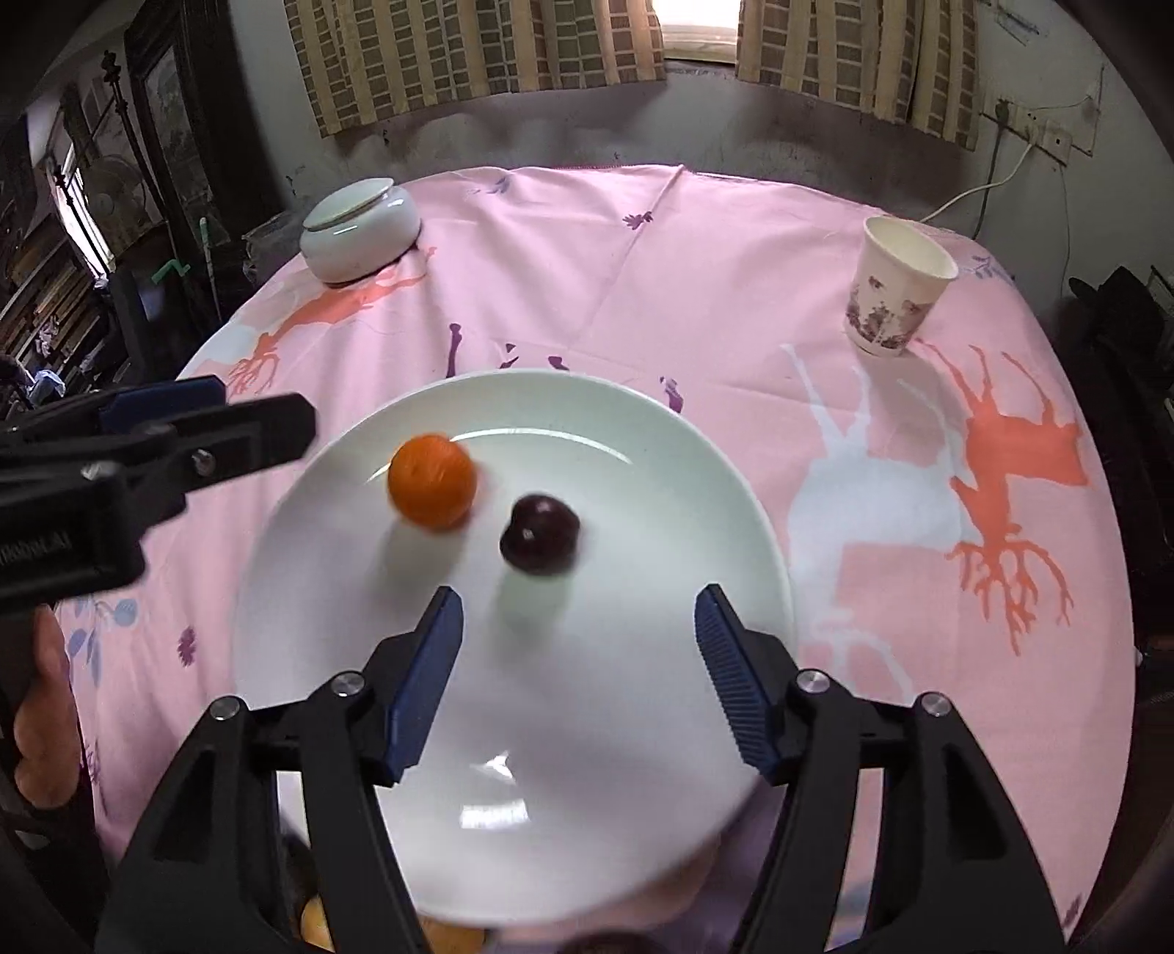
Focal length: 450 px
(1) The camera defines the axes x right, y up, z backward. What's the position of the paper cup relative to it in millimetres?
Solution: [194, 124, -200]
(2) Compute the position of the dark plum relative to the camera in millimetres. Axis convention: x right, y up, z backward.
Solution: [-17, -26, -185]
